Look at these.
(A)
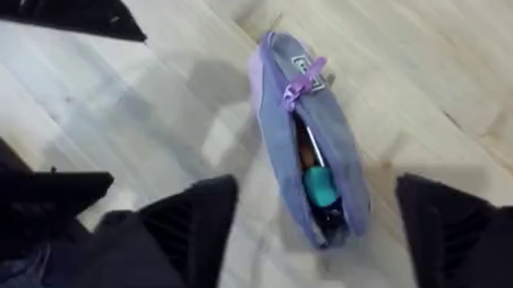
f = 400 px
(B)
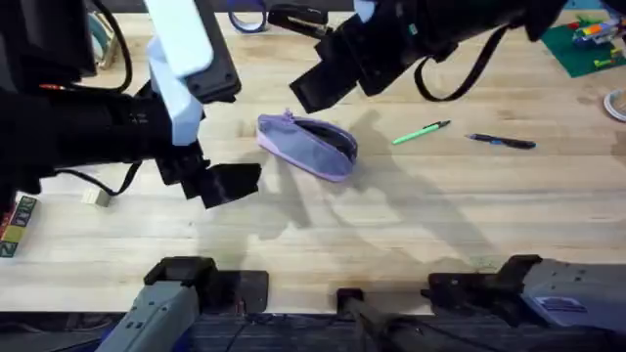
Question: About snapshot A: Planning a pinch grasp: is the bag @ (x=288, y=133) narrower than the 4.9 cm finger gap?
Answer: no

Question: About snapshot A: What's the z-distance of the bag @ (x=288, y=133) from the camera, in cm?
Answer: It's 35.2 cm away.

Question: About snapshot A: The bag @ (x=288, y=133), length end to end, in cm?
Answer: About 22.3 cm, I think.

